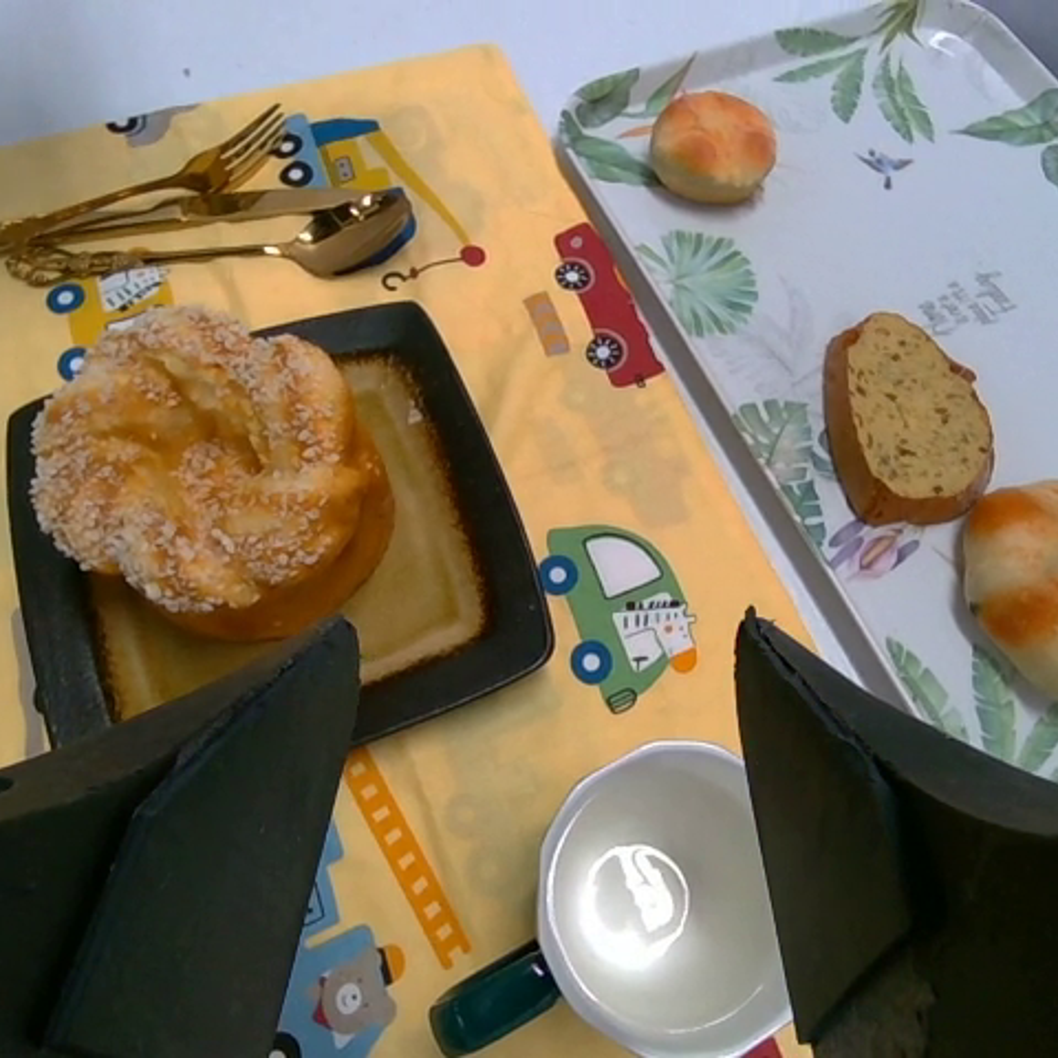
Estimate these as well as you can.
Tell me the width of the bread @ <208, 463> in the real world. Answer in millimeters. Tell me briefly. The bread @ <208, 463> has a width of 131 millimeters.
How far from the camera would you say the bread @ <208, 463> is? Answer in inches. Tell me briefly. The depth of the bread @ <208, 463> is 12.7 inches.
